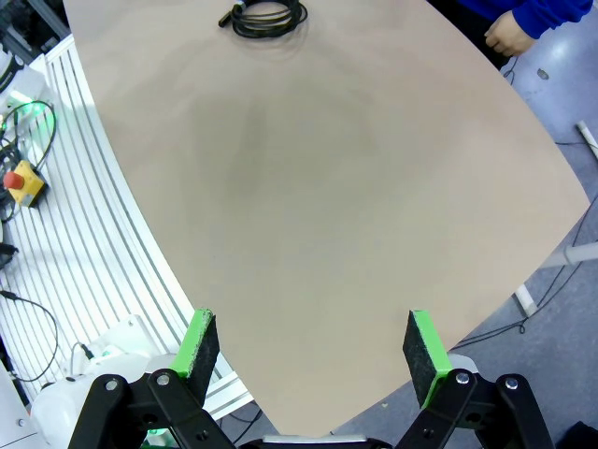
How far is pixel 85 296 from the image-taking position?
57.2cm

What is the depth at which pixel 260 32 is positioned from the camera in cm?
46.6

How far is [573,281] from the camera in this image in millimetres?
1224

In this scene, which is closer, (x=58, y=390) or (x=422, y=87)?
(x=58, y=390)

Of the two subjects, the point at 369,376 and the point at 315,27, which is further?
the point at 315,27

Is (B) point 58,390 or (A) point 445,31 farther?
(A) point 445,31

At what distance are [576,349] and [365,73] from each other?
1642 millimetres

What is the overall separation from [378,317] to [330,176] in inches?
7.53

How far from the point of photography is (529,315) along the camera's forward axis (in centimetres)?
120.1

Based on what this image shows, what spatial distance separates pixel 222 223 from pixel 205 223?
0.025 m

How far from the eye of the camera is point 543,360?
117.6cm

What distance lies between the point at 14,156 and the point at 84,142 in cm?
22.1

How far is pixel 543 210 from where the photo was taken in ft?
1.371

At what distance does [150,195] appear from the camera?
445 mm

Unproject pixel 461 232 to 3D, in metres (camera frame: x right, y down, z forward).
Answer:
(0.216, 0.000, 0.418)

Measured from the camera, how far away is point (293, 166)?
0.442m

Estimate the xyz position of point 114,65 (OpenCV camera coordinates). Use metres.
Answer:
(-0.333, -0.298, 0.492)
